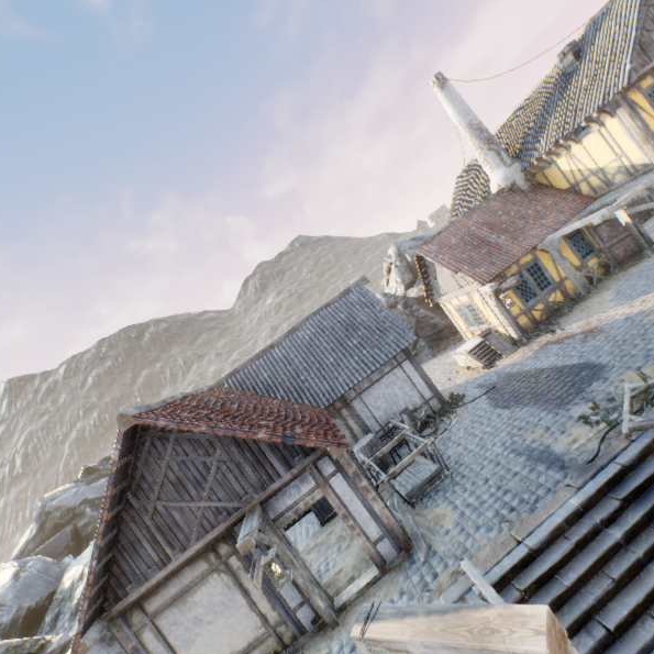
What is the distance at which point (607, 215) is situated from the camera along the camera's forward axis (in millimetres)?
11933

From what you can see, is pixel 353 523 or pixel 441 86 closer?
pixel 353 523

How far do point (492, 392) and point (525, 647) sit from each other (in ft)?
37.1

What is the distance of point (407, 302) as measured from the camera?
78.6 ft

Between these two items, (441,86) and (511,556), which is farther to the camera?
(441,86)

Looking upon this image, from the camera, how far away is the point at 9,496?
73.7m

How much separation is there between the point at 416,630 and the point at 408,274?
2268 centimetres

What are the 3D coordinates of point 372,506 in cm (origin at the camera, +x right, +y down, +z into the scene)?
(101, 399, 774)

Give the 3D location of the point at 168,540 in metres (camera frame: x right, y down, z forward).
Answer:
(-3.19, 4.31, 7.02)

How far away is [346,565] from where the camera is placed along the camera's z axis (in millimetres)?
8742

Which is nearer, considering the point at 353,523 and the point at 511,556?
the point at 511,556

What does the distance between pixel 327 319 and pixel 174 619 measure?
10.3 m

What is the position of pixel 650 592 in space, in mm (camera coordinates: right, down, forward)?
(4693, 3866, 5026)

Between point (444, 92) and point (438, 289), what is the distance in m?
9.56

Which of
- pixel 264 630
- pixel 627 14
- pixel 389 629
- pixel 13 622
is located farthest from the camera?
pixel 13 622

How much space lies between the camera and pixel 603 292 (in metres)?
13.7

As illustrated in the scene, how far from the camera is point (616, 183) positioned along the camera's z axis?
46.0 feet

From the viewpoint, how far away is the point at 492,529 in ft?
22.4

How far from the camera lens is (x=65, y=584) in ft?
50.7

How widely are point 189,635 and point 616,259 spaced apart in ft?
63.2

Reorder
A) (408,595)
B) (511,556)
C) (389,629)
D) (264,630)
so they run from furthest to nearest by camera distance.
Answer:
(264,630) > (408,595) > (511,556) > (389,629)

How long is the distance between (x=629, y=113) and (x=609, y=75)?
151cm

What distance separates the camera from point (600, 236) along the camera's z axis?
1490 cm
